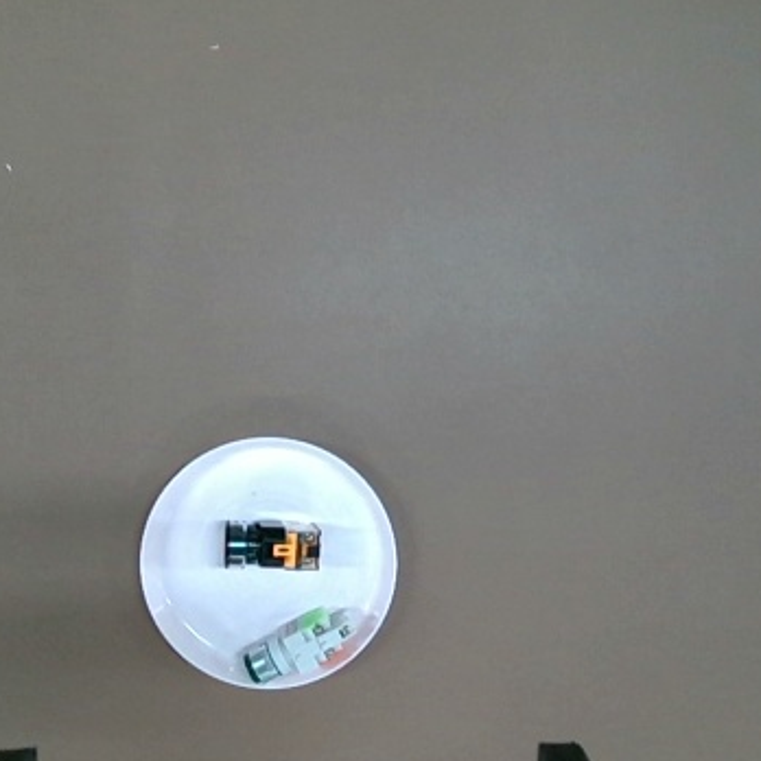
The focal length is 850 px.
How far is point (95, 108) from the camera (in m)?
0.592
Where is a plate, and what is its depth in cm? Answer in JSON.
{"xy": [211, 609], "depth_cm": 62.4}
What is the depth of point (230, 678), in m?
0.615
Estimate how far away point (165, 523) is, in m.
0.612
